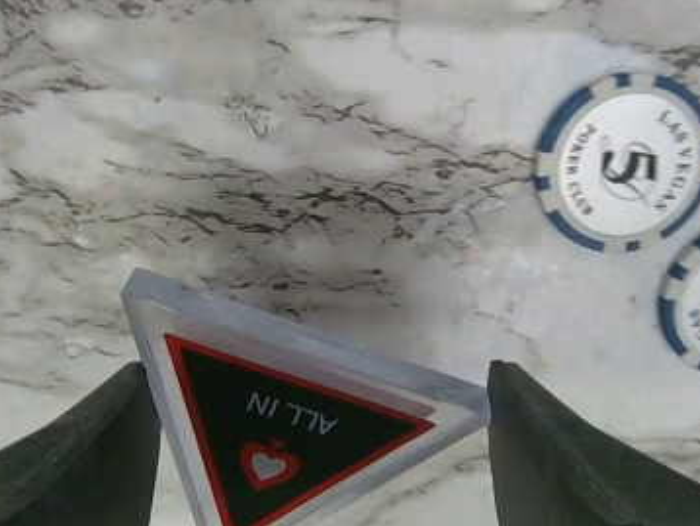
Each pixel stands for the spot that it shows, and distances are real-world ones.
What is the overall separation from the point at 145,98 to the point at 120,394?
6.6 cm

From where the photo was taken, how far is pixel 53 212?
169 millimetres

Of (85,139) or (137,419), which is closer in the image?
(137,419)

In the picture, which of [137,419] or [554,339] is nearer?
[137,419]

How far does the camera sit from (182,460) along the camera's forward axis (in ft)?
0.489

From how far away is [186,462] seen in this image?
0.489ft

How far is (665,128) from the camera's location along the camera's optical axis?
0.548ft

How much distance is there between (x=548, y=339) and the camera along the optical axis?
18.5 centimetres

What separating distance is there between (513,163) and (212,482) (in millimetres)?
92

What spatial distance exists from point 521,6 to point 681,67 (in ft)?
0.123

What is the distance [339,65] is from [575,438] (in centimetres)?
9.3

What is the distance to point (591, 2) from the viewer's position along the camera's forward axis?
0.158m

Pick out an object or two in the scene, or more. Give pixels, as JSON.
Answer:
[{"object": "clear acrylic triangle", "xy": [286, 431]}]

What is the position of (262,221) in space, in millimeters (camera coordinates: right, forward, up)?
(-19, 171, 9)

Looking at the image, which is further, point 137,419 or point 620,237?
point 620,237

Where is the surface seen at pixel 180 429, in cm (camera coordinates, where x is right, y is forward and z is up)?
(-3.2, 14.5, -3.2)

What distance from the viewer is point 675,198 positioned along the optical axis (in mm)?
173

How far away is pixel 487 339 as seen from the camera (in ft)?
0.603
